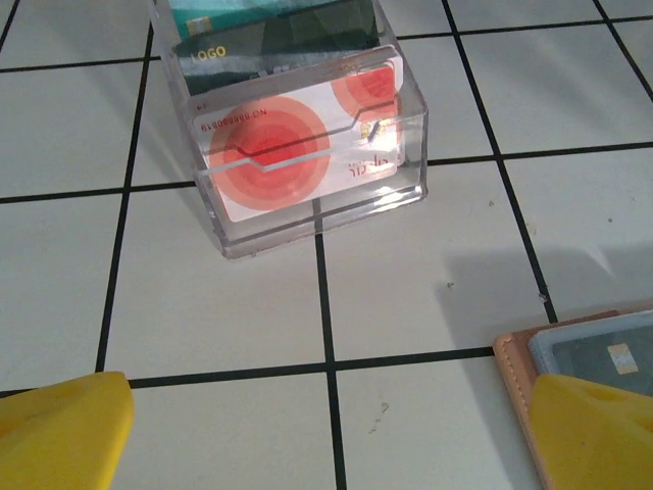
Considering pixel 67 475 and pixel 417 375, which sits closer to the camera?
pixel 67 475

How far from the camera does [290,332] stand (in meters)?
0.18

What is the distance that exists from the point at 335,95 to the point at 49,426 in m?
0.15

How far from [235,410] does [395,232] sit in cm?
10.8

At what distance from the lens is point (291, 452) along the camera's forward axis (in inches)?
6.18

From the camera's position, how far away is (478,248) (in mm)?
193

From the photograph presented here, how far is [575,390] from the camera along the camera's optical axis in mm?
81

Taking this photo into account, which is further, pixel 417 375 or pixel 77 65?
pixel 77 65

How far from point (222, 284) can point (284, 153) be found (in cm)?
6.6

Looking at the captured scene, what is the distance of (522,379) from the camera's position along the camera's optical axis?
0.527ft

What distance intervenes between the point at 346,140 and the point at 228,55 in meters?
0.07

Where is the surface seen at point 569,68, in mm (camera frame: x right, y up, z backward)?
(149, 108, -243)

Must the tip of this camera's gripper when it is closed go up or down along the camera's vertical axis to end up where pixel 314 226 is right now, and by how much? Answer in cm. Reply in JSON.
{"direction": "up", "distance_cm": 4.5}

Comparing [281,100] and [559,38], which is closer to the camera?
[281,100]

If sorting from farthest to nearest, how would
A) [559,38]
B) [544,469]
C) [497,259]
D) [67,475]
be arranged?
1. [559,38]
2. [497,259]
3. [544,469]
4. [67,475]

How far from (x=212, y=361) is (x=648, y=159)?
24.3 centimetres

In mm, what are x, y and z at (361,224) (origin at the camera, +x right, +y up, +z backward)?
(18, 11, -200)

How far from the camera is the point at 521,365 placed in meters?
0.16

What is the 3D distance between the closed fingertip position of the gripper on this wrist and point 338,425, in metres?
0.08

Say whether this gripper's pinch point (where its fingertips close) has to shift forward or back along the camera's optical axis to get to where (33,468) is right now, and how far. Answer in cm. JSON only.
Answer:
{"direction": "back", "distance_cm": 3.0}

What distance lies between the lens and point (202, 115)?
16.2 cm

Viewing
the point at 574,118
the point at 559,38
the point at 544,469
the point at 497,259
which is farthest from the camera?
the point at 559,38

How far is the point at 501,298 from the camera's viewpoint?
0.18 meters

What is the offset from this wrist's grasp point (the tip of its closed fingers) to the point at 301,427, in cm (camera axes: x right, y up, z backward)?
(-1.1, -3.8, -6.7)

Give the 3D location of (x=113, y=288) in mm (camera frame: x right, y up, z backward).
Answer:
(-99, -19, -189)

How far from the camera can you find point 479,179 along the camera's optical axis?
21.0cm

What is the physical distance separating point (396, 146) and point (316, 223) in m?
0.05
